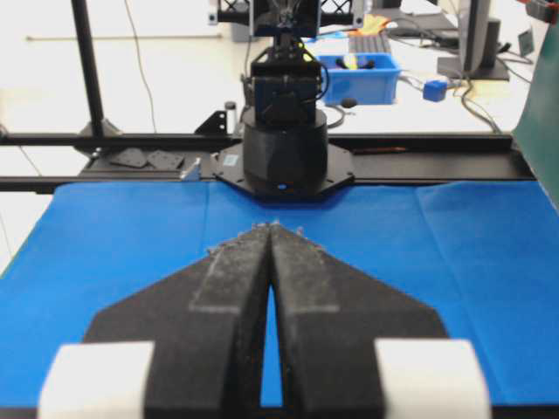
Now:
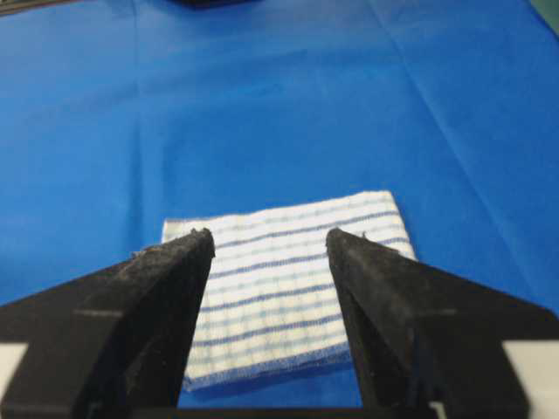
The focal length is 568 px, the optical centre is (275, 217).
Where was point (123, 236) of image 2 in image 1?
out of view
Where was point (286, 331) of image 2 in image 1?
out of view
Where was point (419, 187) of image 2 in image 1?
out of view
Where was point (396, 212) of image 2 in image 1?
out of view
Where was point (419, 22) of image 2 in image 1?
[481, 276]
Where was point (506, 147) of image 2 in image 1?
out of view
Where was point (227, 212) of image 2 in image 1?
out of view
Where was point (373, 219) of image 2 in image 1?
out of view
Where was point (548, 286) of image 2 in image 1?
out of view
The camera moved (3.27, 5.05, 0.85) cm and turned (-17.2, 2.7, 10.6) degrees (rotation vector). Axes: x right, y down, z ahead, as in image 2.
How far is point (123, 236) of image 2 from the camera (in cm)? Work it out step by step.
Match in image 1: out of view, so can't triangulate
Depth ≈ 45.2 cm
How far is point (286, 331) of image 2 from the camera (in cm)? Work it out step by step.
Match in image 1: out of view, so can't triangulate
Depth ≈ 37.4 cm
